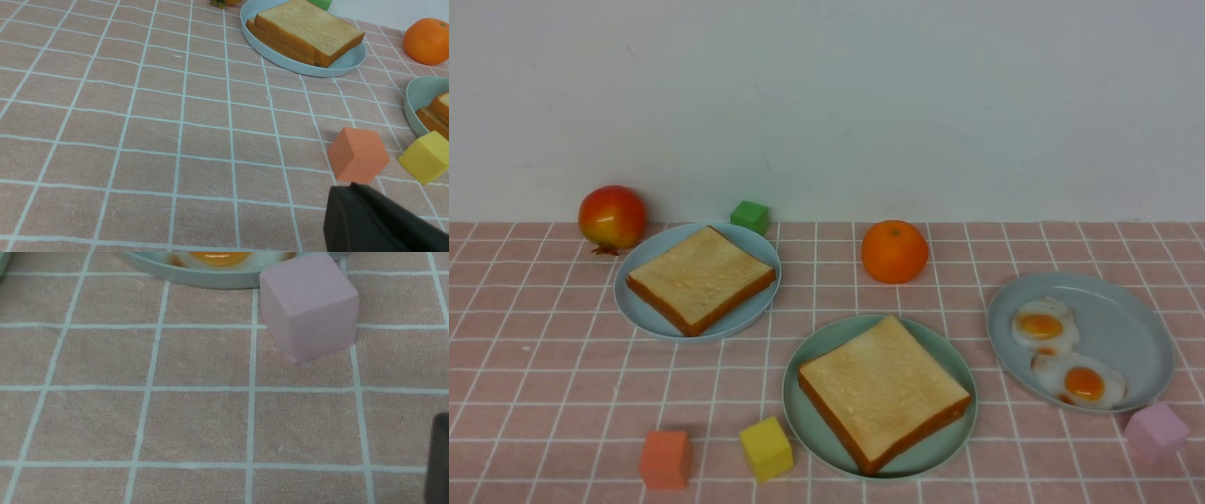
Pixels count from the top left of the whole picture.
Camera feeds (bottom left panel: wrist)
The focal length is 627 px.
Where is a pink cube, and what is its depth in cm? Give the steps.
Position in the image: (308, 303)
Endpoints: (294, 258), (325, 354)
Span in pixels = √((325 - 294)² + (354 - 258)²) = 101 px
True span ≈ 4.8 cm
Depth = focal length × true span / span in pixels = 627 × 4.8 / 101 = 29.8 cm
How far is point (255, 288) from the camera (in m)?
0.33
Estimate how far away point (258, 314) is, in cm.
32.0
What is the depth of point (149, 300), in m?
0.33
